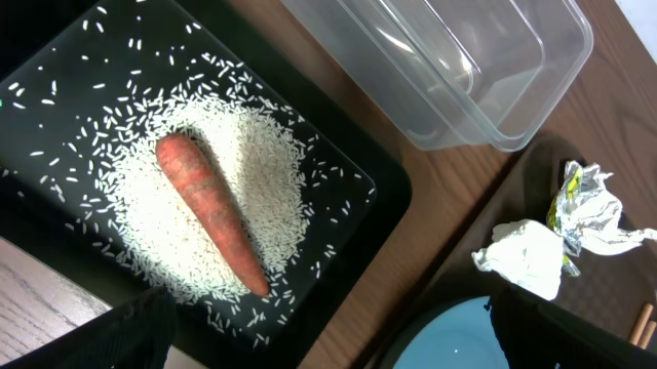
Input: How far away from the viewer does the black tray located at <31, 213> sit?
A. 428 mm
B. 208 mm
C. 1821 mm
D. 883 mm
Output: B
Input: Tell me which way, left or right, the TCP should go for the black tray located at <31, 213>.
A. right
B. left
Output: B
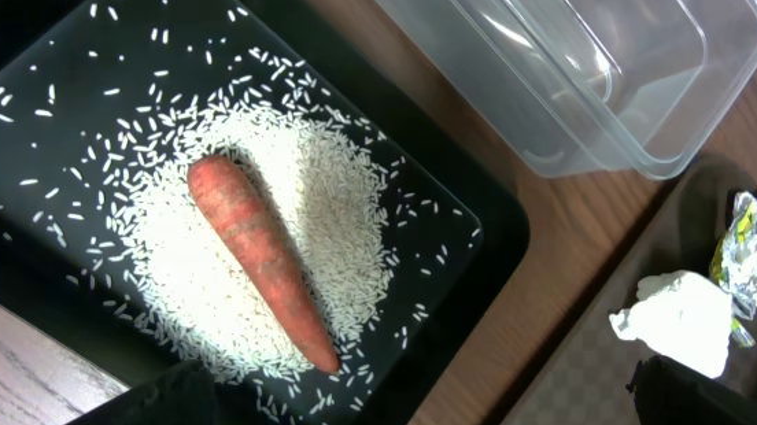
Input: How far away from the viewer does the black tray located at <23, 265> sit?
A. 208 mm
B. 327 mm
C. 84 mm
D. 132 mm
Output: A
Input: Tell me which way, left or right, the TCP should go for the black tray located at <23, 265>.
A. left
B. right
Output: A
